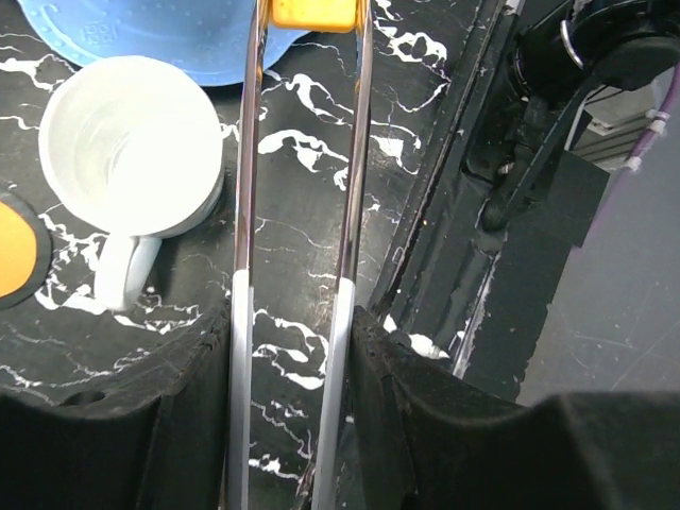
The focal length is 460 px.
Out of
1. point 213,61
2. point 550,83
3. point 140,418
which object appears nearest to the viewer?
point 140,418

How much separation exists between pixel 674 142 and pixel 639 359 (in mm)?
176

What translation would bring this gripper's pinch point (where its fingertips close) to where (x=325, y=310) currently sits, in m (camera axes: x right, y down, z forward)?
(0.005, 0.020, 0.178)

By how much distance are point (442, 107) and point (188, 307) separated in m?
0.234

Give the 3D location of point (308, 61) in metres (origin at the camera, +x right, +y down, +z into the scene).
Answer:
(-0.023, -0.138, 0.326)

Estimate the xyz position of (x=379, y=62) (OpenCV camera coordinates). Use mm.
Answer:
(28, -140, 338)

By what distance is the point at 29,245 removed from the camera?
0.280 meters

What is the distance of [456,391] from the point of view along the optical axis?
3.11 inches

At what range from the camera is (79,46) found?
274mm

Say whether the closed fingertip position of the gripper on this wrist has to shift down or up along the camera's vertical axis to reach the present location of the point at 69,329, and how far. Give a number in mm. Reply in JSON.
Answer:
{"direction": "down", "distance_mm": 30}

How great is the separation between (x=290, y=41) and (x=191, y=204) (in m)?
0.148

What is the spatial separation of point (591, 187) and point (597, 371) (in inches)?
5.64

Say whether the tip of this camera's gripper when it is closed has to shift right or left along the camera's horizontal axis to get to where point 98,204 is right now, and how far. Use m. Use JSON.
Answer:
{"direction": "left", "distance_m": 0.106}

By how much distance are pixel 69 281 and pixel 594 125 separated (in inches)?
16.01

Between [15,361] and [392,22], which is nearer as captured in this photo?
[15,361]

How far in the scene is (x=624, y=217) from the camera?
382 mm

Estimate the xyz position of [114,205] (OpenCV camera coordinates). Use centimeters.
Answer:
(-11.8, -2.6, 23.0)

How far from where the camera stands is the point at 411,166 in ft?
1.123

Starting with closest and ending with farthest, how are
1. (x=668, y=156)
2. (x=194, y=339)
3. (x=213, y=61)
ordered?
1. (x=194, y=339)
2. (x=213, y=61)
3. (x=668, y=156)

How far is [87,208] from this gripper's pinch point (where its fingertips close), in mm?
131

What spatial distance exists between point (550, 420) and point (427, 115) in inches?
13.20

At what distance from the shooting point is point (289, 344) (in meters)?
0.320

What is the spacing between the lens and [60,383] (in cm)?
28.5

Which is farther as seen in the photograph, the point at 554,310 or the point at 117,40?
the point at 554,310

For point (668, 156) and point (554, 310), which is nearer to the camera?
point (554, 310)

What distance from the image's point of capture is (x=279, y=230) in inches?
12.59

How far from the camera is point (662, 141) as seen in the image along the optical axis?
0.390 meters
